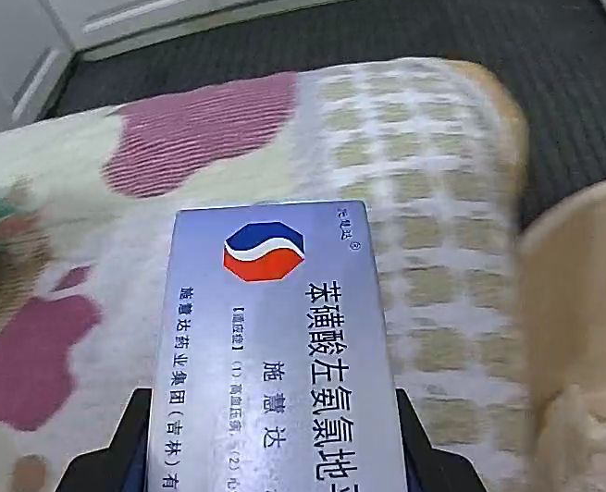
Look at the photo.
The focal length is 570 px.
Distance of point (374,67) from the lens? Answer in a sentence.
Point (374,67) has a depth from the camera of 31.0 cm.
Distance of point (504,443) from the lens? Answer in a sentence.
Point (504,443) has a depth from the camera of 17.3 cm.
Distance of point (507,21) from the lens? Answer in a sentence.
Point (507,21) has a depth from the camera of 117.1 cm.
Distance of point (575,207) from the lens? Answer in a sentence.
Point (575,207) has a depth from the camera of 29.4 cm.
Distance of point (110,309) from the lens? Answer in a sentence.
Point (110,309) has a depth from the camera of 25.2 cm.
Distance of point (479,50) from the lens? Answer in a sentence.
Point (479,50) has a depth from the camera of 113.3 cm.
